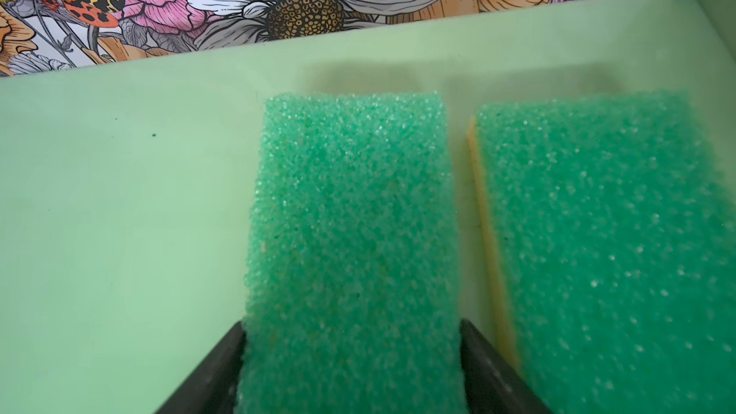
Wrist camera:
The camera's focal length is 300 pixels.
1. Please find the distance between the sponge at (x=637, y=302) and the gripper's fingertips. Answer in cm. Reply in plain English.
The sponge at (x=637, y=302) lies roughly 8.2 centimeters from the fingertips.
